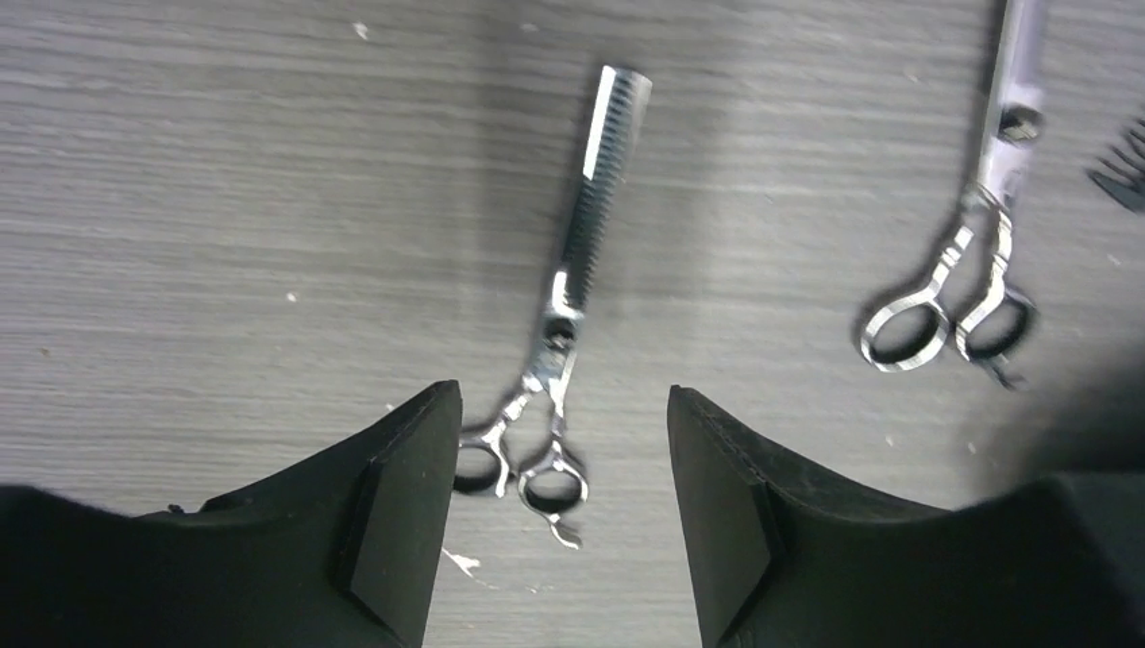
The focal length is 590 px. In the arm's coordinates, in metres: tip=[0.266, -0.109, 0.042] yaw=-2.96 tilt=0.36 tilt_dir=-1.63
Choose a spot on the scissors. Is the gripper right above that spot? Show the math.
Scissors: pixel (621, 93)
Where the gripper would land: (552, 340)
Error right in the image: about 0.017 m
Error up in the image: about 0.069 m
Image right, in the arm's axes = (cos(yaw), sin(yaw)) = (cos(-2.96), sin(-2.96)) = (-0.984, -0.181)
Image up, in the arm's axes = (-sin(yaw), cos(yaw)) = (0.181, -0.984)
Move = error right * image right + error up * image up = 0.017 * (-0.984, -0.181) + 0.069 * (0.181, -0.984) = (-0.004, -0.071) m
Target = tip + move = (0.266, -0.109) + (-0.004, -0.071) = (0.262, -0.180) m
Distance to move = sqrt((-0.004)^2 + (-0.071)^2) = 0.071 m
Lined up (within 0.02 m)? 0.071 >= 0.02, so no
